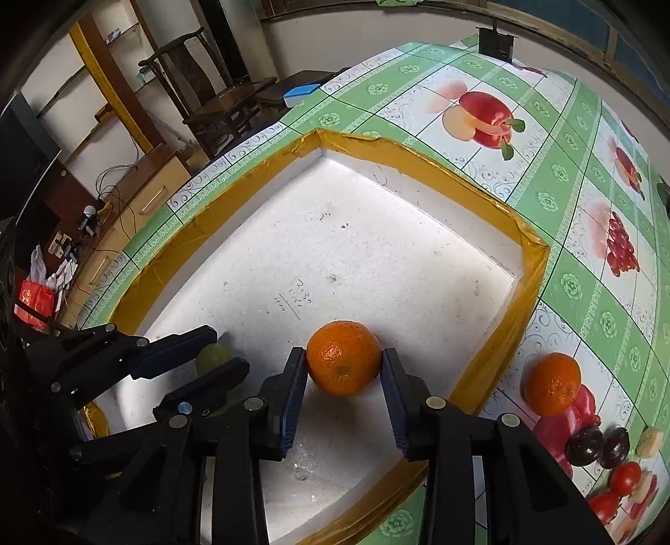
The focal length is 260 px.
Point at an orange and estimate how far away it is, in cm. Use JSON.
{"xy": [344, 356], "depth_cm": 10.9}
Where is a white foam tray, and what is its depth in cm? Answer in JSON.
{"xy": [377, 252], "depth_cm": 16.2}
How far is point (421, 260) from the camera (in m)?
0.156
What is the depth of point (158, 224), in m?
0.180
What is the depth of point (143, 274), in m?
0.138
